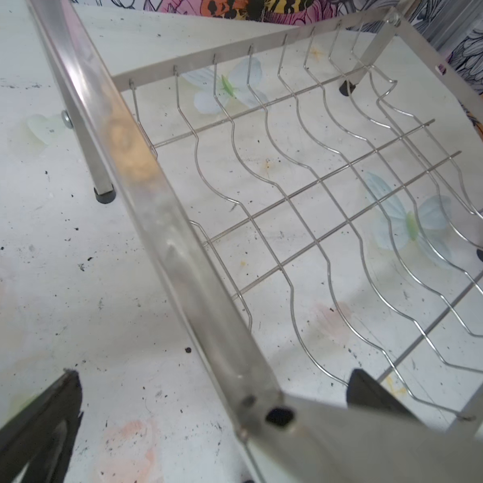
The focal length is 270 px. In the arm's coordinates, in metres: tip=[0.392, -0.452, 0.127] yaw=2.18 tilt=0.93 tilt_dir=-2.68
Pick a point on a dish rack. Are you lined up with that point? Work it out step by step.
Dish rack: pixel (350, 215)
Where the gripper would land, going straight down: (214, 389)
Gap right in the image ~ 0.158 m
Gap up in the image ~ 0.134 m
Image right, in the arm's axes = (cos(yaw), sin(yaw)) = (cos(2.18), sin(2.18)) = (-0.572, 0.820)
Image up, in the arm's axes = (-sin(yaw), cos(yaw)) = (-0.820, -0.572)
Move = gap right * image right + gap up * image up = 0.158 * (-0.572, 0.820) + 0.134 * (-0.820, -0.572) = (-0.200, 0.053) m
New position = tip + move = (0.392, -0.452) + (-0.200, 0.053) = (0.192, -0.399) m
Length of the move = sqrt((-0.200)**2 + 0.053**2) = 0.207 m
Lined up (within 0.02 m)? 0.207 >= 0.02, so no
